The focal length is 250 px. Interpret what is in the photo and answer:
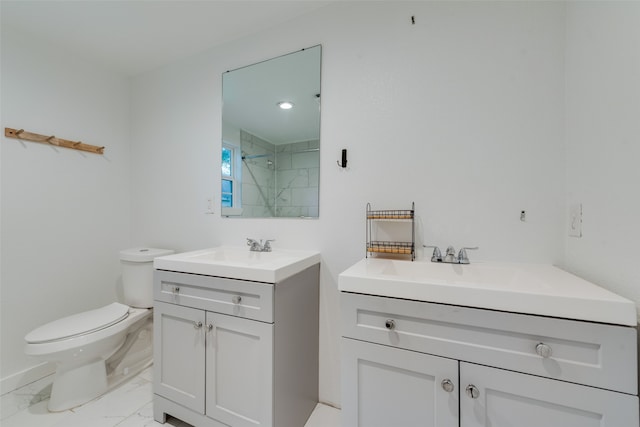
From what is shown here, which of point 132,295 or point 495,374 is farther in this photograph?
point 132,295

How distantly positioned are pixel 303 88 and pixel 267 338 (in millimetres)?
1421

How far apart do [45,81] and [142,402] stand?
2.27 m

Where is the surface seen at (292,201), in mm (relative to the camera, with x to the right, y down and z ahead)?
(-175, -76, 1613)

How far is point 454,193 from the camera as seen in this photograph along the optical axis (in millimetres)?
1257

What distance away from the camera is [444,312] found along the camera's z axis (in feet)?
2.70

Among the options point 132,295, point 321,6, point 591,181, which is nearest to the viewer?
point 591,181

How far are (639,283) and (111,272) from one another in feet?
10.2

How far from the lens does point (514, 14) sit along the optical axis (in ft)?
3.80

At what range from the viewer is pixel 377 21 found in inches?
55.3

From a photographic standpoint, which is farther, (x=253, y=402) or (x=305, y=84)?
(x=305, y=84)

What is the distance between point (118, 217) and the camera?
223 centimetres

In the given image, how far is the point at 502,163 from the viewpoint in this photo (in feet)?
3.87

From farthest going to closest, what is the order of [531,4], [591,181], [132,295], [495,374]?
1. [132,295]
2. [531,4]
3. [591,181]
4. [495,374]

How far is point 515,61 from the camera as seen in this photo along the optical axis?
1.16 metres

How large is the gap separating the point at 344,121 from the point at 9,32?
224 centimetres

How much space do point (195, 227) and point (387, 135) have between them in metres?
1.55

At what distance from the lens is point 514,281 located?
3.36 ft

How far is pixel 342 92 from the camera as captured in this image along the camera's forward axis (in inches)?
58.6

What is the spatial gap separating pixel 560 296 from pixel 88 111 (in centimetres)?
305

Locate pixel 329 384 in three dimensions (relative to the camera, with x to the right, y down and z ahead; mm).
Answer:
(56, 999, 1481)

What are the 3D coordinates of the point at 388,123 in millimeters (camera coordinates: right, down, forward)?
(374, -491, 1383)
